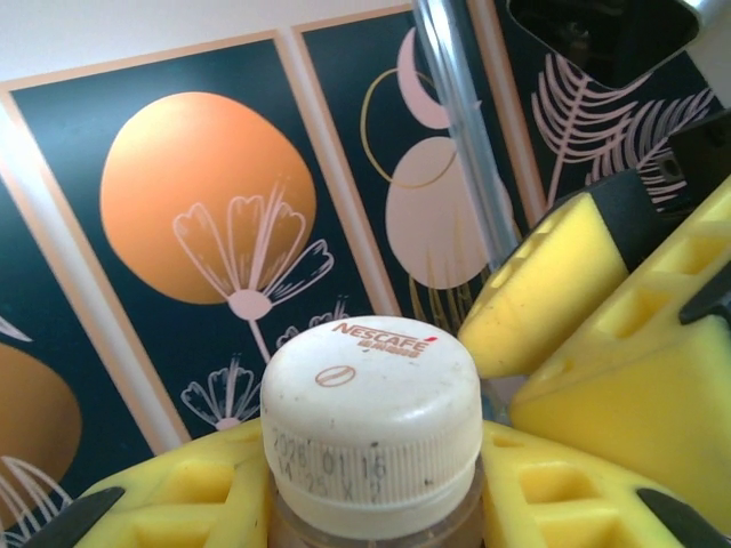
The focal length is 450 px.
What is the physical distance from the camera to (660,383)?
0.221 feet

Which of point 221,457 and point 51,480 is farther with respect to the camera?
point 51,480

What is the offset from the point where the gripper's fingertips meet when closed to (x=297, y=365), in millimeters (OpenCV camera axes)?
(-11, -21, -27)

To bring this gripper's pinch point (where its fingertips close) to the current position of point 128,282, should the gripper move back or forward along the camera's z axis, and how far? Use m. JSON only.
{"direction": "forward", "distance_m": 0.428}

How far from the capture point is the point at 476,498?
6.4 centimetres

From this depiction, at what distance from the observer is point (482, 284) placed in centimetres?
81.5

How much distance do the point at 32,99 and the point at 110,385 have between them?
31.9 centimetres

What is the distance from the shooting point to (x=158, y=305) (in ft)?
1.769

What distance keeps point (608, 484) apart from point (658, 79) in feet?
1.990

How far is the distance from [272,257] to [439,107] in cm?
37.8

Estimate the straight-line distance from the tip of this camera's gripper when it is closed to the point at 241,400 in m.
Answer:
0.544

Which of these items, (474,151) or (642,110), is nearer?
(642,110)

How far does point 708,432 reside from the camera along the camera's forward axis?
64mm

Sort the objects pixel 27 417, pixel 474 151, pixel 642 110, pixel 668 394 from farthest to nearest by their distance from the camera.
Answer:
pixel 474 151 > pixel 642 110 > pixel 27 417 > pixel 668 394

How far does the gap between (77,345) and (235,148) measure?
0.973 ft

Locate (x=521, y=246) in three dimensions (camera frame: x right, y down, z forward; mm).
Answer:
(53, -10, 151)

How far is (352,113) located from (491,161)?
0.254m

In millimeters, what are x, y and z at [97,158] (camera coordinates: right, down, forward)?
(-296, -132, 500)

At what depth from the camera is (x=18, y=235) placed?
1.532ft

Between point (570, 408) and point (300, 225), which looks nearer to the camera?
point (570, 408)

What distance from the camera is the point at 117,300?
51.6 cm

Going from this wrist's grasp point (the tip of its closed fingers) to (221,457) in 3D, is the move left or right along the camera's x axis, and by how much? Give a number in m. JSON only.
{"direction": "left", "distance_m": 0.024}

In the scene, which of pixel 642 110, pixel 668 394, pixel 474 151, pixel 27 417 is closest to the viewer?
pixel 668 394

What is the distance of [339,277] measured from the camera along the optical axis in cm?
66.5

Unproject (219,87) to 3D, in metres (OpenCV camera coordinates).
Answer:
(-0.180, -0.238, 0.564)

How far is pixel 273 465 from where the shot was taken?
0.211 feet

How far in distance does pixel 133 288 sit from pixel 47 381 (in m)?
0.131
